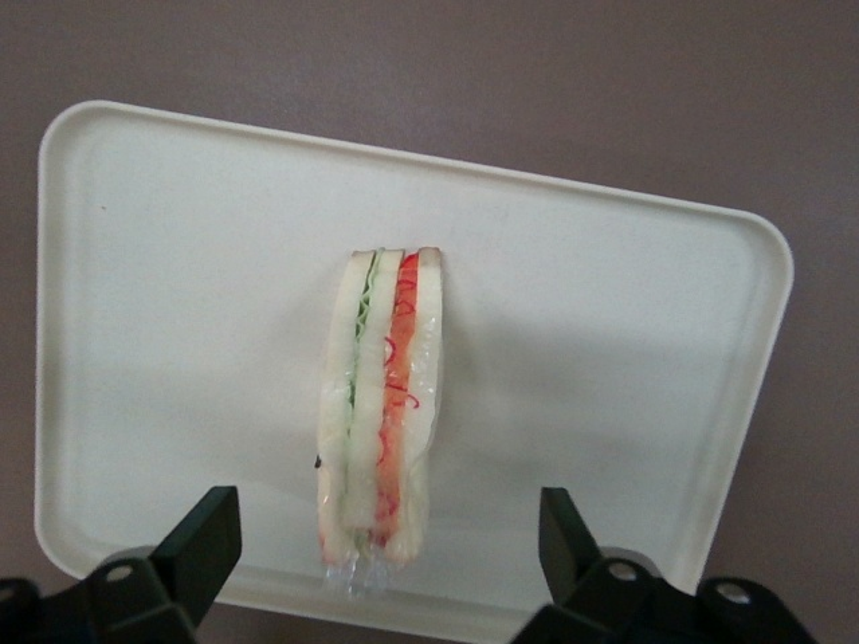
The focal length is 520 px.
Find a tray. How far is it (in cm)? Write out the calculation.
Pixel: (604, 309)
Edge pixels: (37, 330), (741, 450)
Apparent span = √((741 - 37)² + (450 - 330)²) = 714 px
Real span ≈ 38.0 cm
Depth = focal length × real span / apparent span = 520 × 38.0 / 714 = 27.7 cm
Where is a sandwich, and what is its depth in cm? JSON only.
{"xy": [380, 419], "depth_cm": 21.8}
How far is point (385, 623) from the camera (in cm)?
30.6
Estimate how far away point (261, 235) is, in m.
0.265
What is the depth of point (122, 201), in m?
0.263
